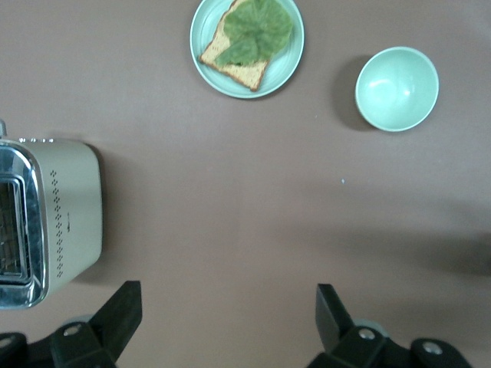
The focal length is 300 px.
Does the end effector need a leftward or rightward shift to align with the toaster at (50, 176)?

left

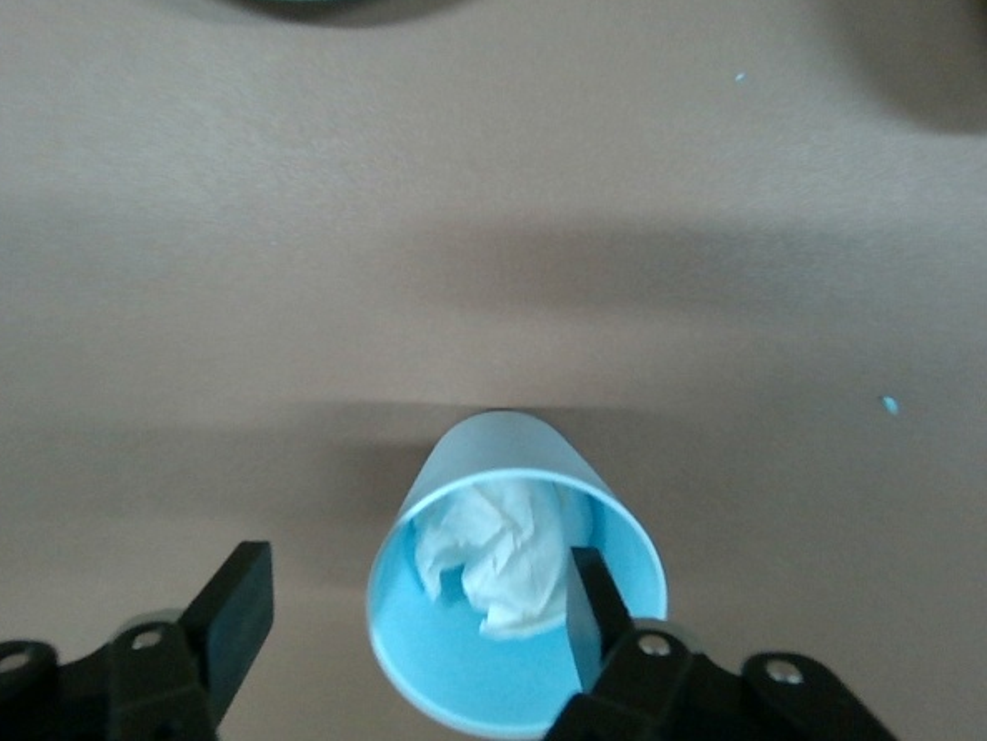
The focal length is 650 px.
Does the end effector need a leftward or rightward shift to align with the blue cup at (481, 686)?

right

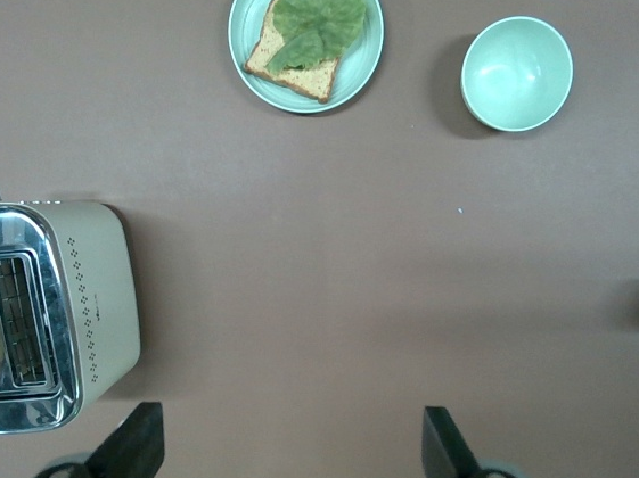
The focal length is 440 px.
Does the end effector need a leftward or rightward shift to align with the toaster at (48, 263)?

left

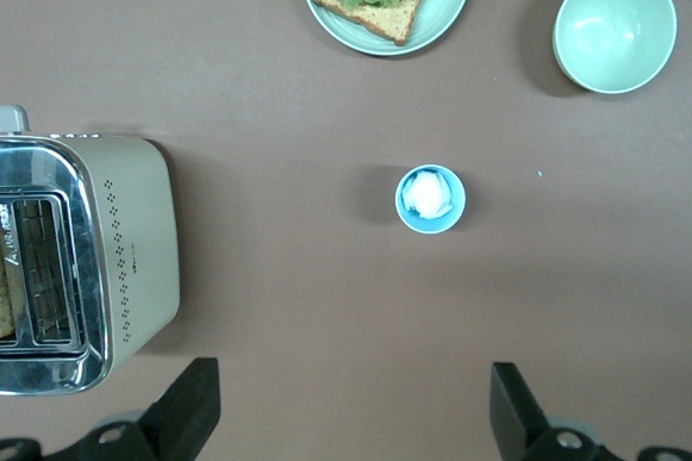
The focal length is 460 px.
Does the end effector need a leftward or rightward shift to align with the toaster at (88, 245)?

left

